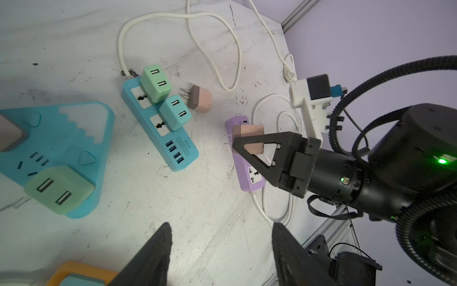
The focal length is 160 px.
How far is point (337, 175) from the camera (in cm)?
18.3
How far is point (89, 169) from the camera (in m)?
0.197
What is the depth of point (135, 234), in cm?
23.8
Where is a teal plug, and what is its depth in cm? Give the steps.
Position in the image: (173, 109)
Edge pixels: (166, 99), (183, 124)
Span in the image = √((183 - 166)² + (124 - 99)²) = 30 px
Real span ≈ 4.2 cm
Depth = focal length · real span / span in the image = 160 · 4.2 / 30 = 22.4 cm
